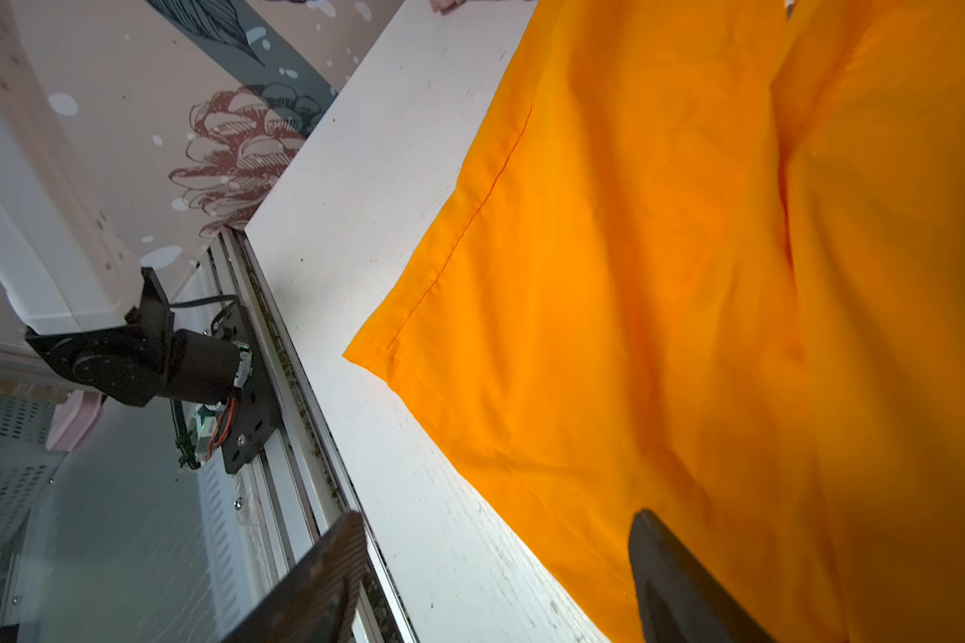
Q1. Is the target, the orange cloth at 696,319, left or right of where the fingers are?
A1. Right.

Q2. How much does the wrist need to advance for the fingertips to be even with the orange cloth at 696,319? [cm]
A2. About 9.4 cm.

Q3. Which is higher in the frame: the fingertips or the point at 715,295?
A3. The point at 715,295.

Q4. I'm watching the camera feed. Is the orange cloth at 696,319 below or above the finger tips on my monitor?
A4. Above.

